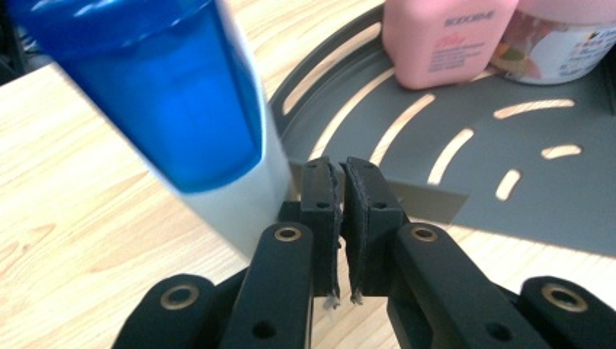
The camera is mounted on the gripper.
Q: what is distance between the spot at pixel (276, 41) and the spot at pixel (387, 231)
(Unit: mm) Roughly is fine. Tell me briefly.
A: Straight-line distance, the spot at pixel (276, 41) to the spot at pixel (387, 231): 263 millimetres.
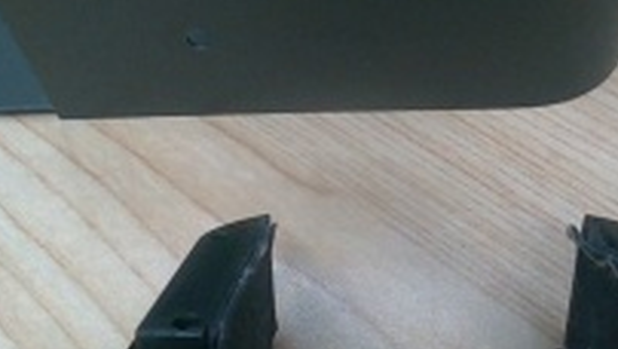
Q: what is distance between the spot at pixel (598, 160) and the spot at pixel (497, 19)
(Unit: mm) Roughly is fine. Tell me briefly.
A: Straight-line distance, the spot at pixel (598, 160) to the spot at pixel (497, 19): 34 millimetres.
